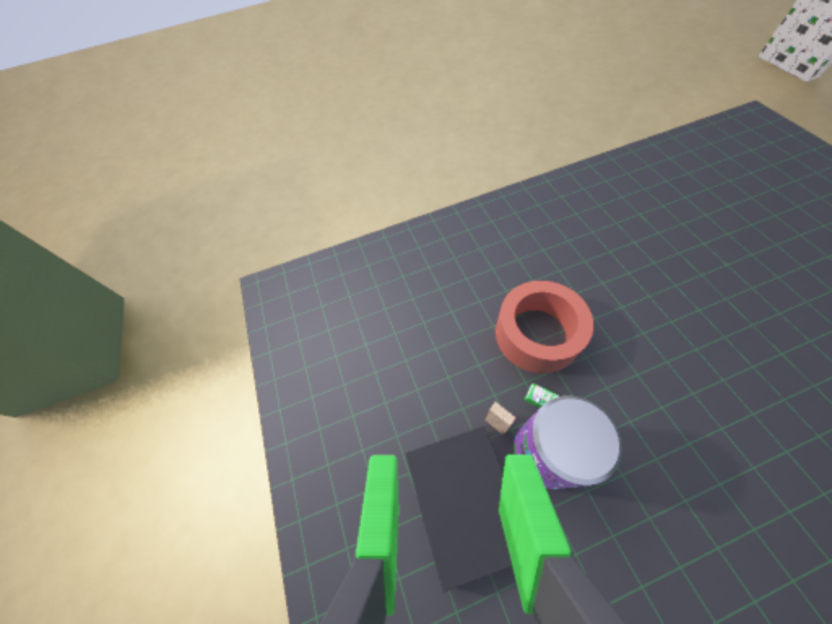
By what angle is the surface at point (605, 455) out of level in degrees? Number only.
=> 0
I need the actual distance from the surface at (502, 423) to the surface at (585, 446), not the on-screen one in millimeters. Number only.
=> 93
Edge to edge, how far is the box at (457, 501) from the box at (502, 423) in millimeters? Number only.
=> 12
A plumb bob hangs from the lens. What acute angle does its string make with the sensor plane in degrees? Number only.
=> 60
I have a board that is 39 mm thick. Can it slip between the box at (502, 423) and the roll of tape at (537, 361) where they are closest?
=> Yes.
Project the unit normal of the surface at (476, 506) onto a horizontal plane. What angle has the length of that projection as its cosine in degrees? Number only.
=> 90
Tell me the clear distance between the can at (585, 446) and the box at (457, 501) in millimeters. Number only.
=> 23
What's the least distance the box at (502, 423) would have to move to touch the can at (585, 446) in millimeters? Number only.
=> 11
